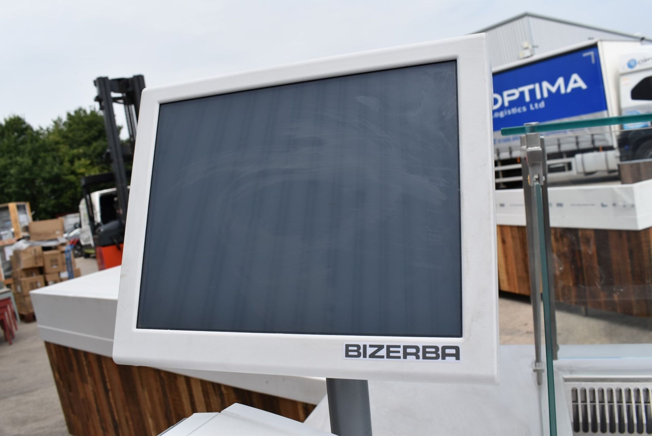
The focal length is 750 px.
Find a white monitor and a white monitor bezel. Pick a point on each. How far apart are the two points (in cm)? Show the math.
White monitor: pixel (317, 220), depth: about 72.6 cm
White monitor bezel: pixel (332, 347), depth: about 69.9 cm
Difference in the image plane: about 11.9 cm
Depth difference = 72.6 - 69.9 = 2.7 cm
Straight-line distance = sqrt(difference in the image plane^2 + depth difference^2) = sqrt(11.9^2 + 2.7^2) = 12.2 cm
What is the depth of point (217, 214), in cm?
75.7
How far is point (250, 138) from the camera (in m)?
0.760
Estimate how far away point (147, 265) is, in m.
0.774
